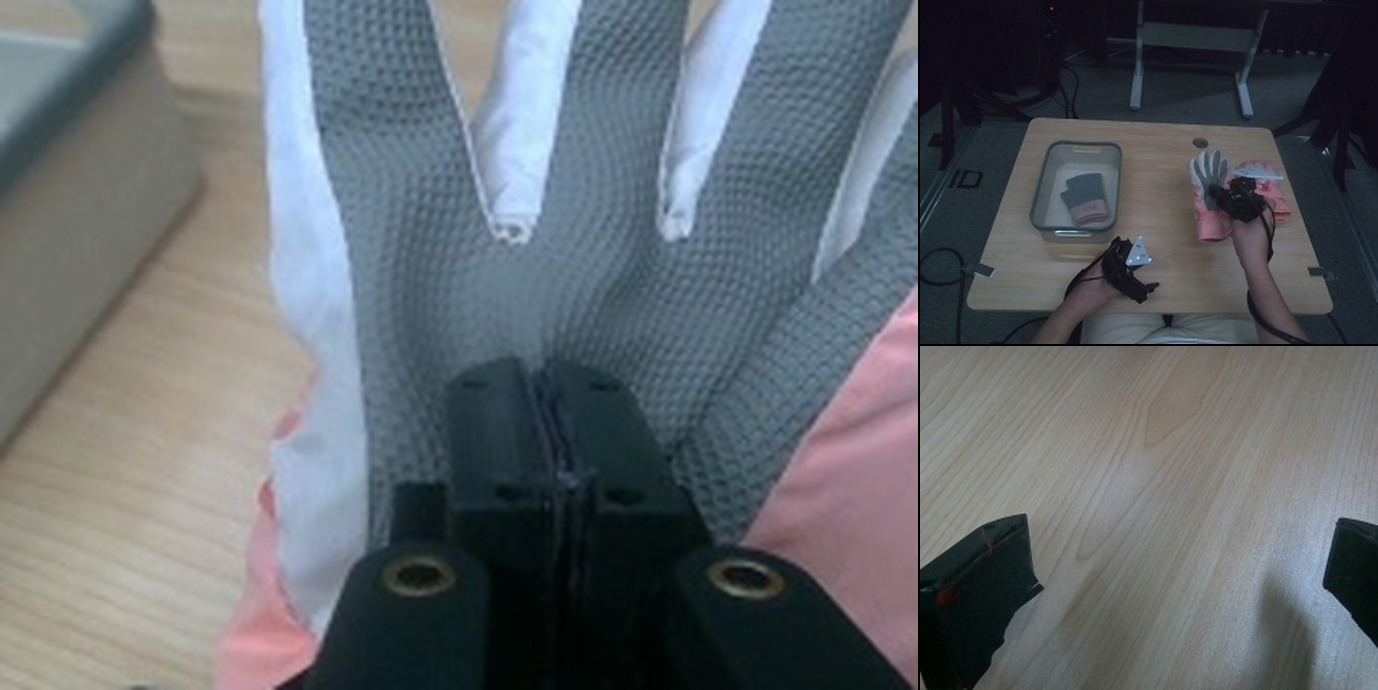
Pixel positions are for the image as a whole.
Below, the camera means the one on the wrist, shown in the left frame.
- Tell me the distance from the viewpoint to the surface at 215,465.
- 11.6 inches
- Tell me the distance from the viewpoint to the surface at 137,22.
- 12.3 inches
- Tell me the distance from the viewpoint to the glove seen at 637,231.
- 5.0 inches
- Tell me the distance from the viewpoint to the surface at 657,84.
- 5.3 inches
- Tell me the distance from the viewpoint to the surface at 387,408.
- 4.4 inches
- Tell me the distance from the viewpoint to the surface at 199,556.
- 10.7 inches
